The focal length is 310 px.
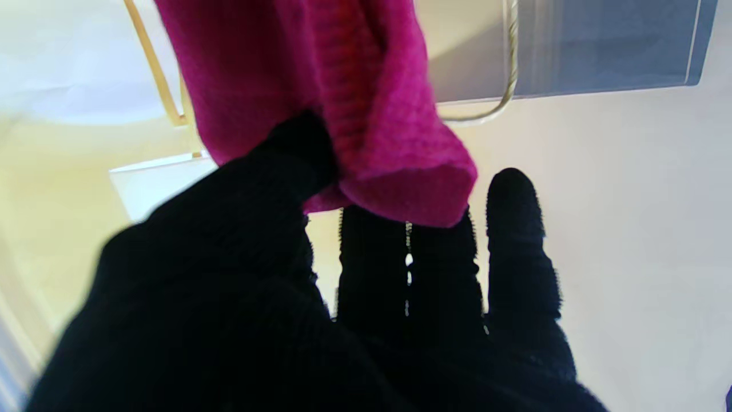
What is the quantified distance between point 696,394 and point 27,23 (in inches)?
48.28

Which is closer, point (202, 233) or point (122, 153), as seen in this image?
point (202, 233)

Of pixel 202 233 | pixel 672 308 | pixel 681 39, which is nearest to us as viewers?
pixel 202 233

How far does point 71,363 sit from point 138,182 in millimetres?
512

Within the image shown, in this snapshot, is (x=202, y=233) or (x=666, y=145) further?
(x=666, y=145)

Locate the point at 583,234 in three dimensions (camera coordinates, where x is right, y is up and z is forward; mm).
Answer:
(322, -49, 467)

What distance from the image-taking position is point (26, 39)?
416 millimetres

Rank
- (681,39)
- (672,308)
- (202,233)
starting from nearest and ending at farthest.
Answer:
(202,233), (681,39), (672,308)

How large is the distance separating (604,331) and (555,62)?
45.7cm

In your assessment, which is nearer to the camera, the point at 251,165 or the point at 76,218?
the point at 251,165

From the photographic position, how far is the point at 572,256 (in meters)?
0.483

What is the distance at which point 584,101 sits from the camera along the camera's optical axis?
396mm

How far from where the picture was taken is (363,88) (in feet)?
0.305

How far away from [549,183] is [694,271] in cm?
27.8

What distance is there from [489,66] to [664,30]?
200 mm

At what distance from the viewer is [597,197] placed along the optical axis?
1.452 feet

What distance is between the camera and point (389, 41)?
92 millimetres

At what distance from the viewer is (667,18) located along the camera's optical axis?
349 millimetres

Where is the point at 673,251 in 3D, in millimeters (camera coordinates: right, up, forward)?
(455, -75, 460)

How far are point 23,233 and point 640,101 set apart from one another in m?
0.888

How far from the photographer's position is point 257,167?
76mm

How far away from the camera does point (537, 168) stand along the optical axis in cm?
43.3

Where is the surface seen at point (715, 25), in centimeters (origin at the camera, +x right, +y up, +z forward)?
(40.0, 20.2, 34.7)
